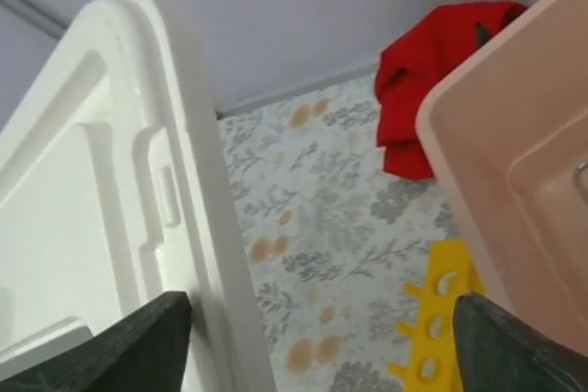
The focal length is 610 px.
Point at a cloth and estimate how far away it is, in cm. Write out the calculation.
Position in the image: (458, 27)
Endpoints: (384, 153), (469, 3)
Apparent size = sqrt((469 - 384)^2 + (153 - 3)^2) = 172 px
Actual size ≈ 17.0 cm
Depth = focal length * actual size / apparent size = 610 * 17.0 / 172 = 60.3 cm
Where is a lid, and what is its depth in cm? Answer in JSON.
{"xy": [88, 225], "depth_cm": 19.0}
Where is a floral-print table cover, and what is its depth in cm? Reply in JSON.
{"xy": [342, 225], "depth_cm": 69.9}
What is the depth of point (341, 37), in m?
0.768
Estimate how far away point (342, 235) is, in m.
0.691
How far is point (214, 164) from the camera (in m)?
0.153
